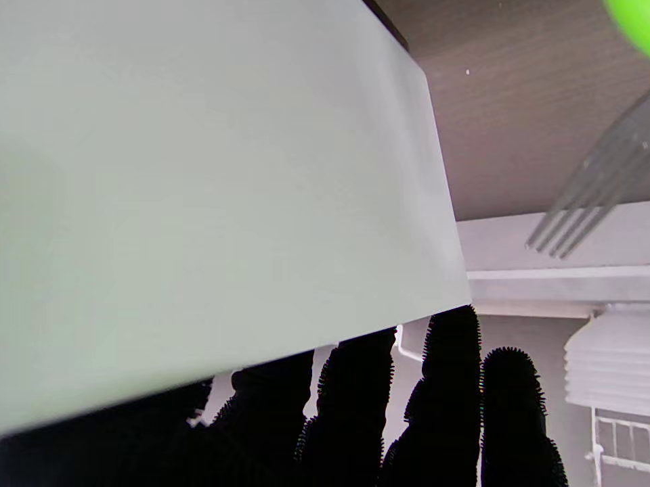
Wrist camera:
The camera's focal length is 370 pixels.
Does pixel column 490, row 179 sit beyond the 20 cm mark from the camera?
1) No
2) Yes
2
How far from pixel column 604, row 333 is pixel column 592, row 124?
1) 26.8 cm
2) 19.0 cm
2
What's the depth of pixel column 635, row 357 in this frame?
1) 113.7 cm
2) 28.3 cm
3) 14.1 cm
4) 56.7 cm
2
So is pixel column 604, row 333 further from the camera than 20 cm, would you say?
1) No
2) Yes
2
